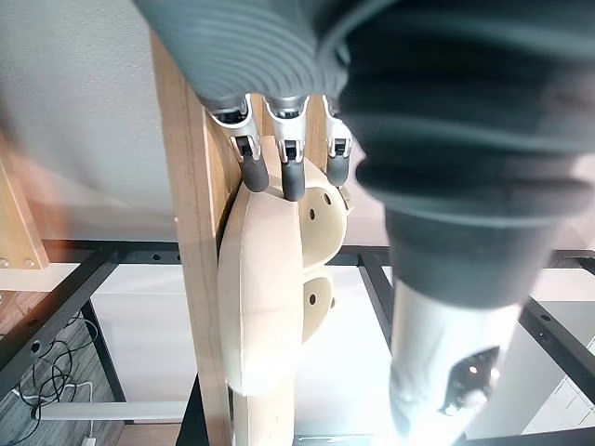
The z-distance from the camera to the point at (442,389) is 7 centimeters.
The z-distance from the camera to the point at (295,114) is 10 centimeters.
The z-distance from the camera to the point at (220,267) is 11 centimeters.
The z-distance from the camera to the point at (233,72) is 7 centimeters.
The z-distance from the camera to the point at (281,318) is 11 centimeters.
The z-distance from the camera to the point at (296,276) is 12 centimeters.
